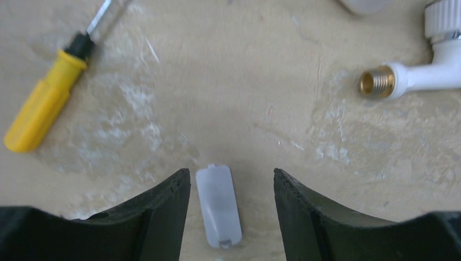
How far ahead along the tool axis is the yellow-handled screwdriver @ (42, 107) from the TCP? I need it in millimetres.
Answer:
~44 mm.
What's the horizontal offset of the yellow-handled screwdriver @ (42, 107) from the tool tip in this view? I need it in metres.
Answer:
Left: 0.134 m.
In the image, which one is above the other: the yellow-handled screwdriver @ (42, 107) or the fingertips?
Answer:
The yellow-handled screwdriver @ (42, 107).
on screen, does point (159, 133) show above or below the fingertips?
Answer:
Above.
